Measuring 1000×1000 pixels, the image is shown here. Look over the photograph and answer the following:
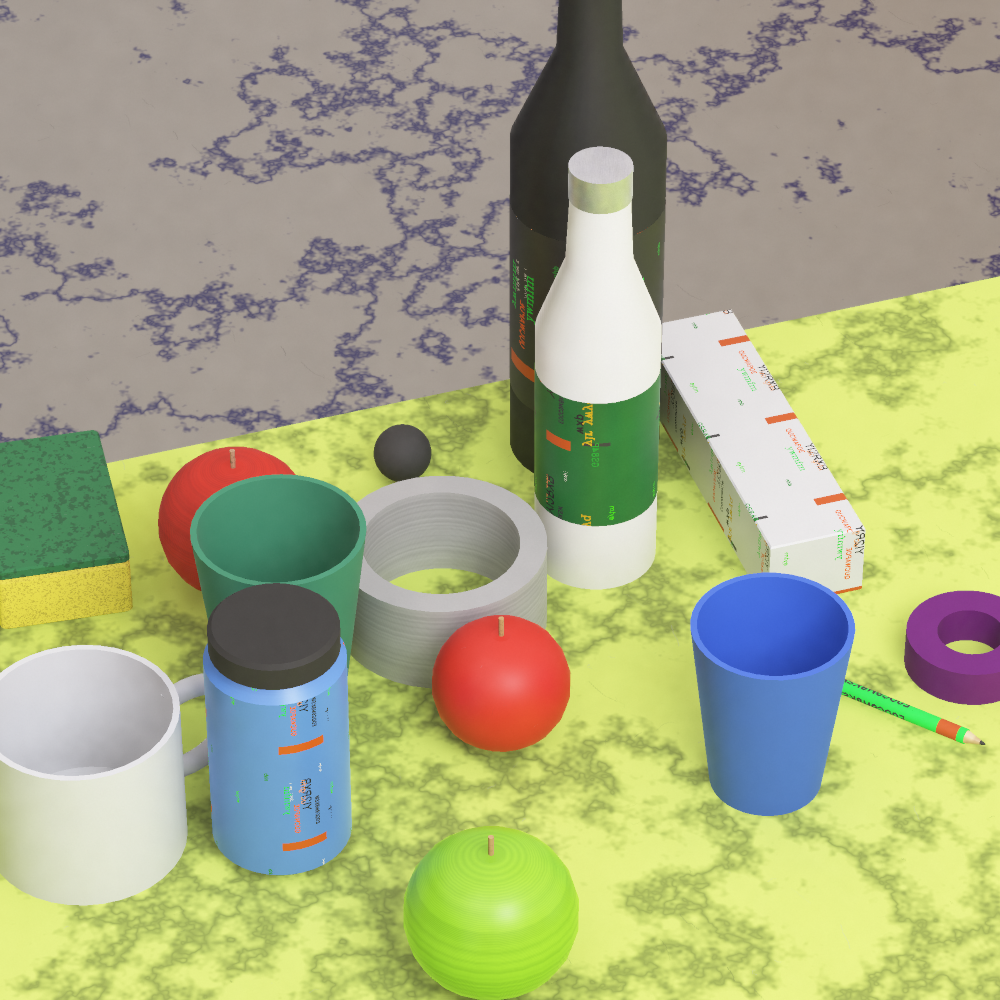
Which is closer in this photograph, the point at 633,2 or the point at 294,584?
the point at 294,584

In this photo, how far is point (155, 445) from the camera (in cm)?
362.6

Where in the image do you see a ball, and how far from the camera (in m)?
(402,452), 2.260 m

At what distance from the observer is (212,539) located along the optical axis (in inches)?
83.22

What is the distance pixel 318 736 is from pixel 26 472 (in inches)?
11.47

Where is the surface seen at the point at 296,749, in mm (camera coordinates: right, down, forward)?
(-90, 110, 2006)

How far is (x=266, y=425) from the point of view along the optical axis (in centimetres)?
364.6

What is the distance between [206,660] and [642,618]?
0.276m

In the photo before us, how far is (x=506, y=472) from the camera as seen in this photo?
2286mm

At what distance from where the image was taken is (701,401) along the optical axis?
2.267 m

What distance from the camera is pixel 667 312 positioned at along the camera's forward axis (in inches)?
148.12

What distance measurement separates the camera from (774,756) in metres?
2.060

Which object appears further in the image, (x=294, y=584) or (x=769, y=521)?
(x=769, y=521)

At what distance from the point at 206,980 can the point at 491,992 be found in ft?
0.433

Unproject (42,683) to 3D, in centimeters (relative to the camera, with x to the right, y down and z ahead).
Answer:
(-20.9, 8.4, 207.2)

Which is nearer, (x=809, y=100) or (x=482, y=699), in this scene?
(x=482, y=699)

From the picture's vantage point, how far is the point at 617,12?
2135 millimetres

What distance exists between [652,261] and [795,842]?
0.309 meters
